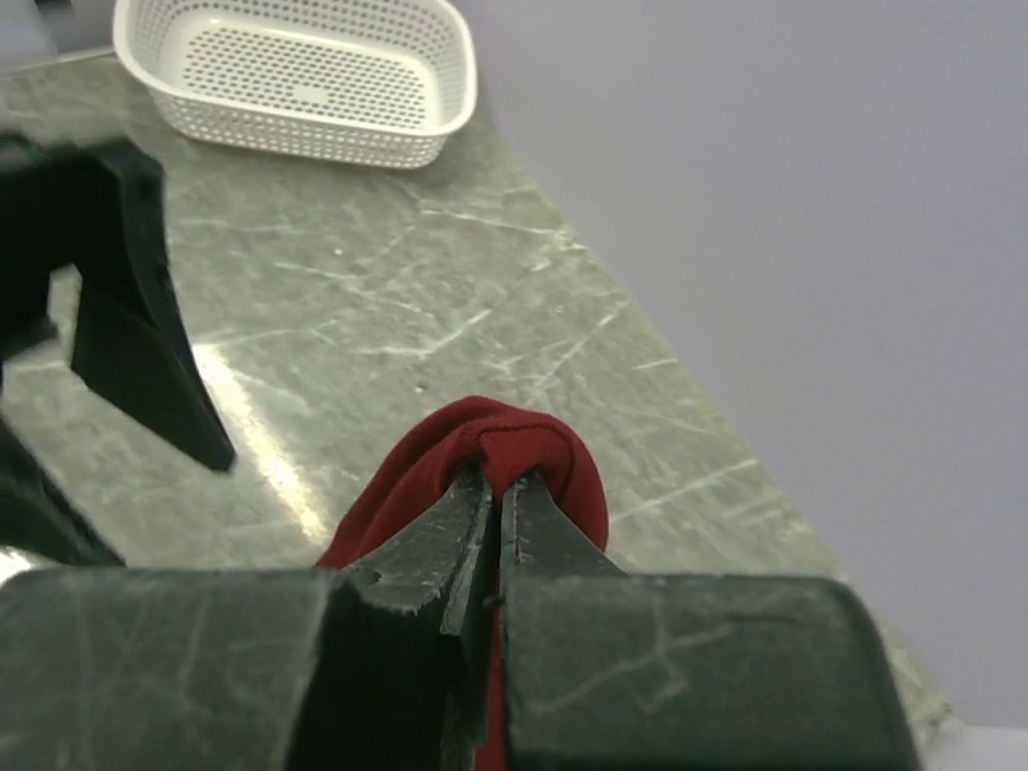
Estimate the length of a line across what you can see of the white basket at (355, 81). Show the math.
Physical size: about 33.1 cm
Edges: (145, 84), (476, 84)
Size in the image = 476 - 145 = 331 px
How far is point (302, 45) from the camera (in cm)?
77.1
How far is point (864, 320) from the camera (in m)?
0.57
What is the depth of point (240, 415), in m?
0.57
